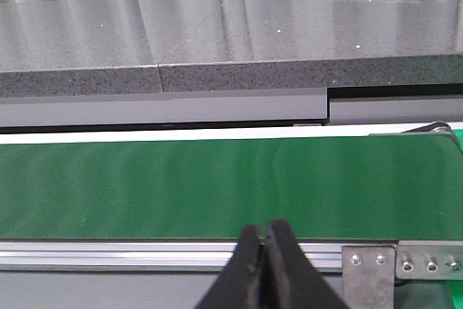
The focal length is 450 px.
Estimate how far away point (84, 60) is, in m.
0.64
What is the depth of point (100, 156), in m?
0.42
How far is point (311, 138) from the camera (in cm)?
42.3
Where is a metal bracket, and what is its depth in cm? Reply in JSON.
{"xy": [367, 264], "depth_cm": 29.1}
